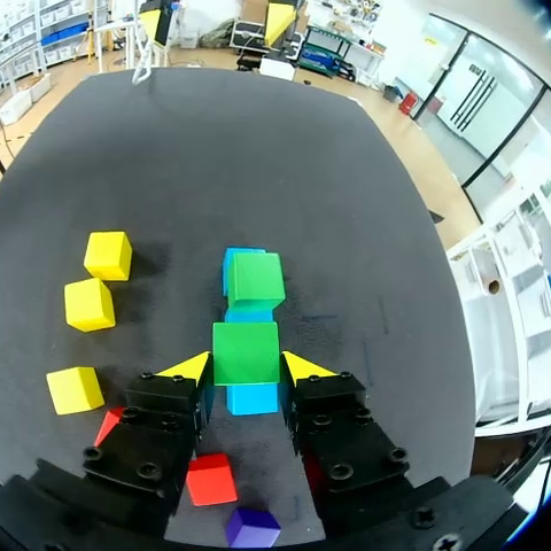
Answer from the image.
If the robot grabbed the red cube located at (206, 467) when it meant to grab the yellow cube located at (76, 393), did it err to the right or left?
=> right
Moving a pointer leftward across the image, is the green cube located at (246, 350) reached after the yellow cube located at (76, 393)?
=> no
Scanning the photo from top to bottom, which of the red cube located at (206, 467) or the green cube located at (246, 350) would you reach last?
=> the red cube
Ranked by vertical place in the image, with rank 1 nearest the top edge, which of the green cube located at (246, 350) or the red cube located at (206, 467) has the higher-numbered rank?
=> the red cube
